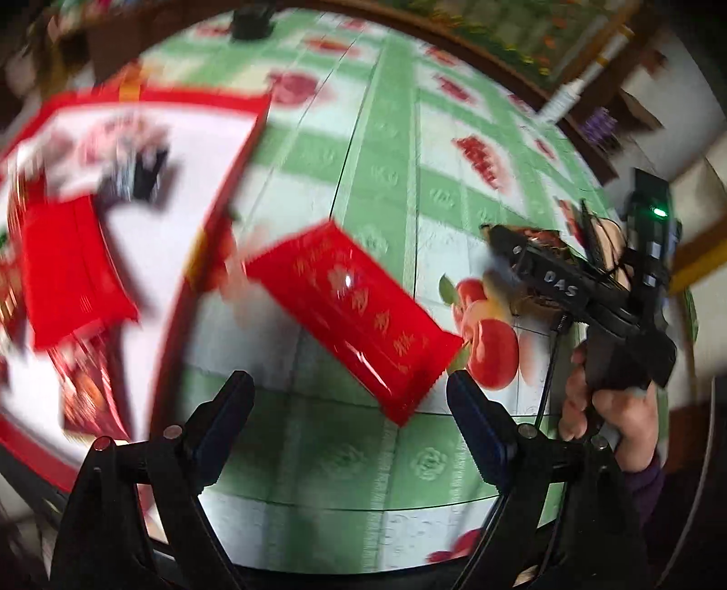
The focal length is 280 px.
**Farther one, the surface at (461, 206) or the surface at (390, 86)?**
Of the pair the surface at (461, 206) and the surface at (390, 86), the one farther out is the surface at (390, 86).

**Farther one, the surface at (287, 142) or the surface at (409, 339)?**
Of the pair the surface at (287, 142) and the surface at (409, 339), the one farther out is the surface at (287, 142).

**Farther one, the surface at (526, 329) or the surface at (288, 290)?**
Of the pair the surface at (526, 329) and the surface at (288, 290), the one farther out is the surface at (526, 329).

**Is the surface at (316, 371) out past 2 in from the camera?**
yes

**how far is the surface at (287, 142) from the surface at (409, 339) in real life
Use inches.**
The actual distance between the surface at (409, 339) and the surface at (287, 142) is close to 6.5 in.

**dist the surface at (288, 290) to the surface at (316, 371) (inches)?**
A straight line from the surface at (288, 290) to the surface at (316, 371) would be 1.7 in long.

